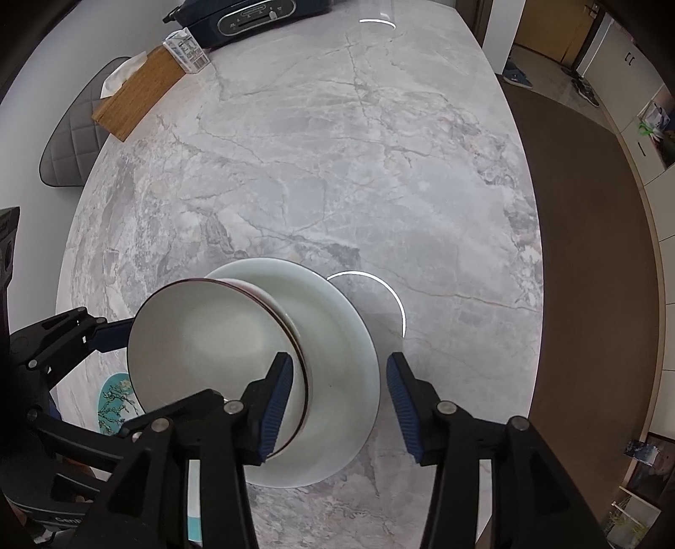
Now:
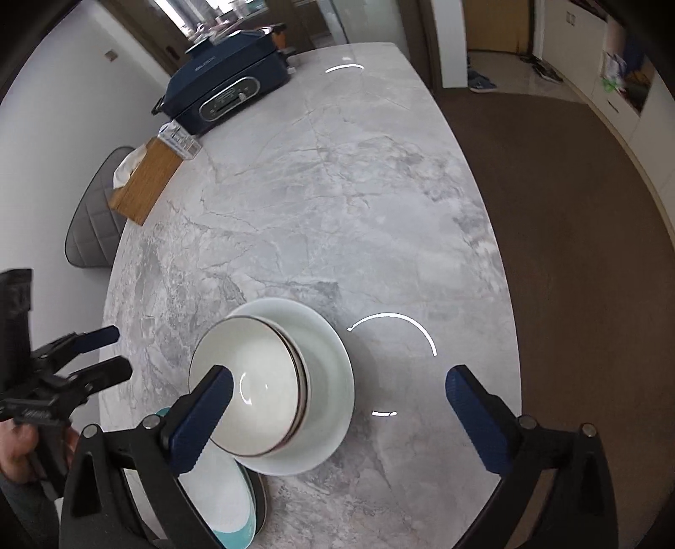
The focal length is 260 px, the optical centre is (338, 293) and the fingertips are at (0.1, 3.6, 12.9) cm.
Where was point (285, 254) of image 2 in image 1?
[295, 198]
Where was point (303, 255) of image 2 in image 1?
[318, 204]
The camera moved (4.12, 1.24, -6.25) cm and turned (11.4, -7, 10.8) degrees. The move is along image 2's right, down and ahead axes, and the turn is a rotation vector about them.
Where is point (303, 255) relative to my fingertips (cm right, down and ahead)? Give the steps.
In image 1: (318, 204)
Lens distortion: small
Without the rotation = (318, 204) rotated by (-11.4, 7, -10.8) degrees = (339, 261)
Disparity in x = 339 - 303 = 36 px
Pixels from centre = 339 - 338 = 1 px
Depth = (focal length * move right - pixels from centre * move ahead) / disparity = (260 * 4.12 - 1 * (-6.25)) / 36 = (1071.2 - (-6.25)) / 36 = 1077.45 / 36 = 29.9 cm
Right of the camera = (x - centre x) * depth / focal length = (303 - 338) * 29.9 / 260 = -4.0 cm
Down from the camera = (y - centre y) * depth / focal length = (255 - 293) * 29.9 / 260 = -4.4 cm
Offset = (right, down, depth) - fingertips = (-4.0, -4.4, 29.9) - (0.1, 3.6, 12.9) = (-4.1, -8.0, 17.0) cm
Would the fingertips close on that exact spot? no
